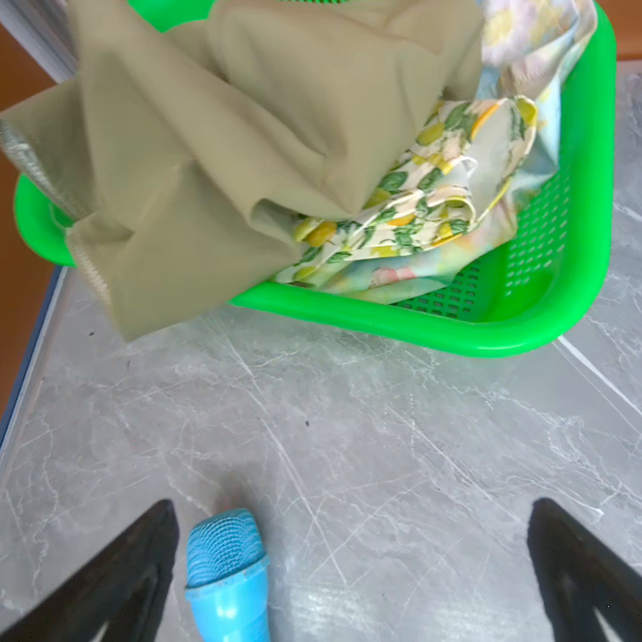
| the green basket seen at (516, 299) ahead of fingertips along the tool axis | 156 millimeters |
| fingertip-to-green basket seen at (516, 299) lateral offset | 106 millimeters right |
